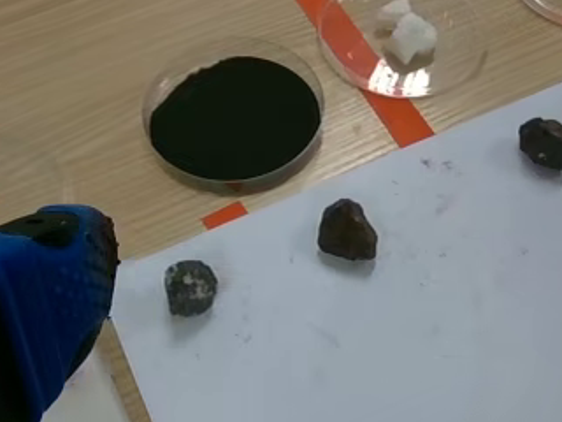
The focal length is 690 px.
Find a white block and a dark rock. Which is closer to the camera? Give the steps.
White block: at (411, 39), depth ≈ 35.9 cm
Dark rock: at (345, 236), depth ≈ 30.0 cm
Depths: 30.0 < 35.9
Answer: dark rock
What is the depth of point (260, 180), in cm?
32.9
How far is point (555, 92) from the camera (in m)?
0.362
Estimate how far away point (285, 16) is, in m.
0.383
